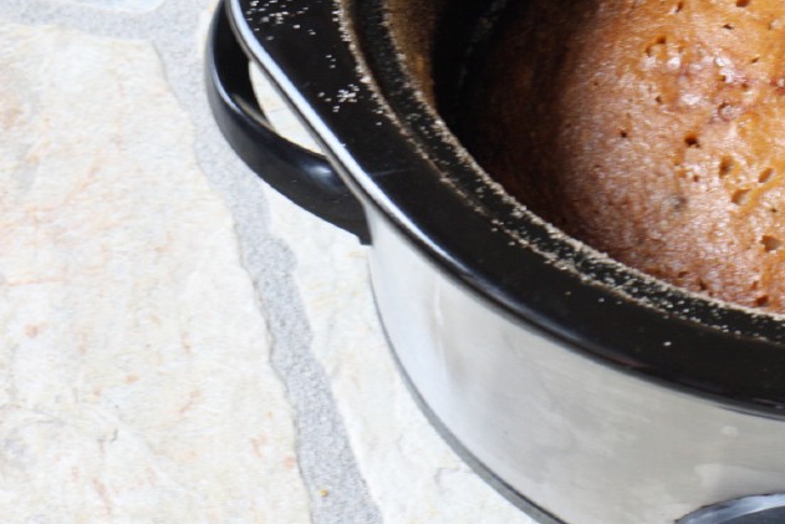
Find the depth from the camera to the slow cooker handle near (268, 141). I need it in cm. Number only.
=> 65.9
